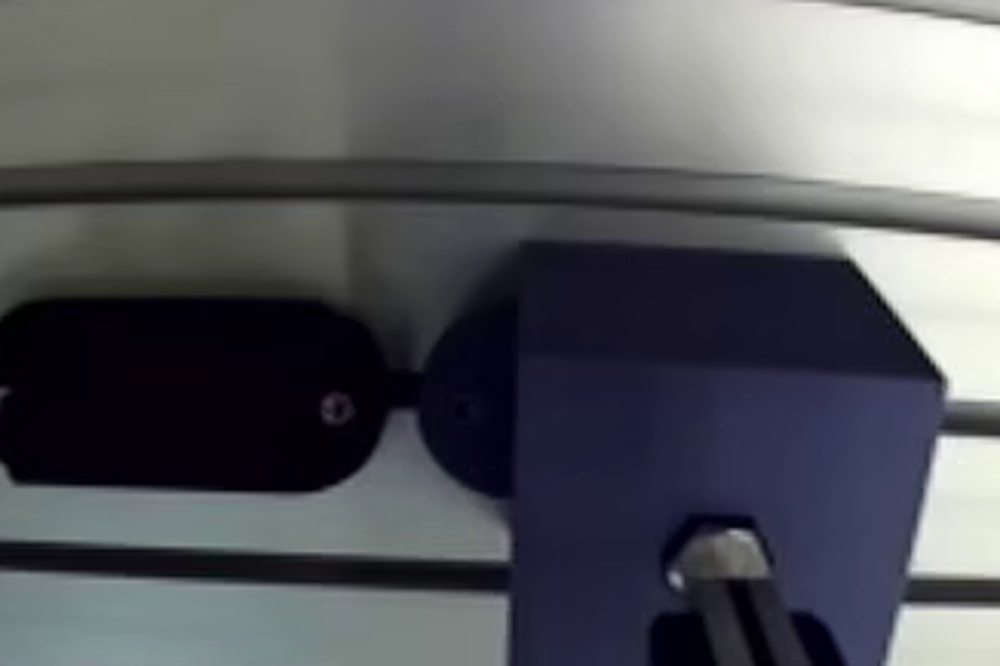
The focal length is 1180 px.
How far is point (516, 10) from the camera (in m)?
0.229
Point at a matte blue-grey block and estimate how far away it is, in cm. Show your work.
Pixel: (728, 379)
Endpoints: (516, 479), (924, 485)
Size in the image = √((924 - 516)² + (485 - 479)²) = 408 px
Actual size ≈ 7.3 cm
Distance = focal length × actual size / size in the image = 1180 × 7.3 / 408 = 21.1 cm
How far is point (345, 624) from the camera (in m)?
0.304
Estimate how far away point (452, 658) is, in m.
0.309
